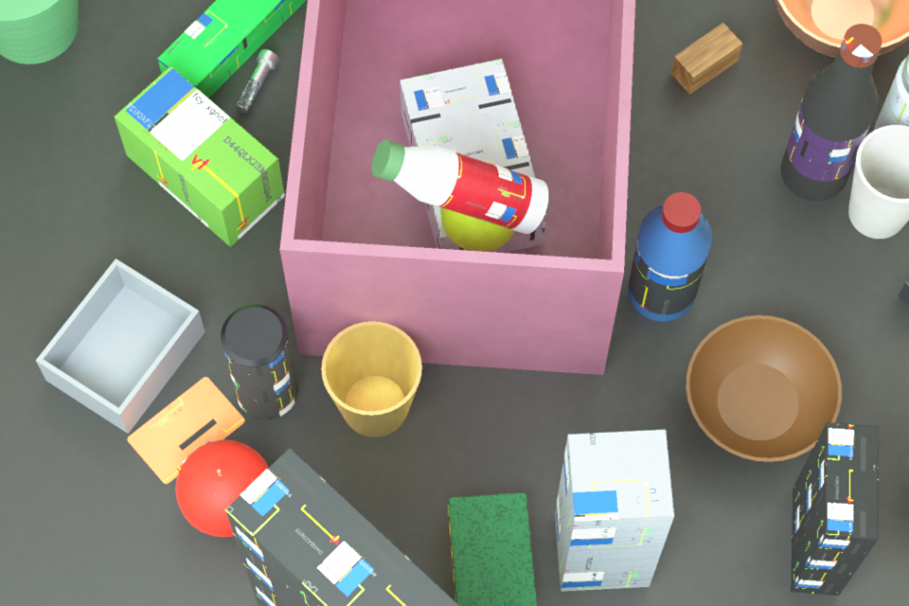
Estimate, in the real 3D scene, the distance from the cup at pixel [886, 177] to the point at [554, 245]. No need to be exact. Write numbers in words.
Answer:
thirty centimetres
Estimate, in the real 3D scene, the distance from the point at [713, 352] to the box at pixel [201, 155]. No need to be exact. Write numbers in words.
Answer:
forty-six centimetres
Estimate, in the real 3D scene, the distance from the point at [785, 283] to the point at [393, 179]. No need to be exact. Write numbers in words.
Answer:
thirty-nine centimetres
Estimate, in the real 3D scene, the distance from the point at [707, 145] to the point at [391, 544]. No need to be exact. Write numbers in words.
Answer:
sixty centimetres
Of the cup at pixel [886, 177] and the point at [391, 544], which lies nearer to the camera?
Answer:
the point at [391, 544]
